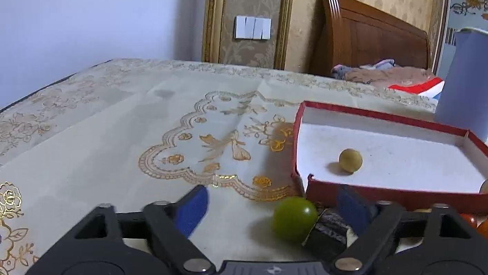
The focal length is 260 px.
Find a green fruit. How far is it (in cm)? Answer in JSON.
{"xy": [294, 218], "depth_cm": 17.5}
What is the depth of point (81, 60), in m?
0.677
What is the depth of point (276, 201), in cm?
22.7
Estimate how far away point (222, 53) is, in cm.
97.6
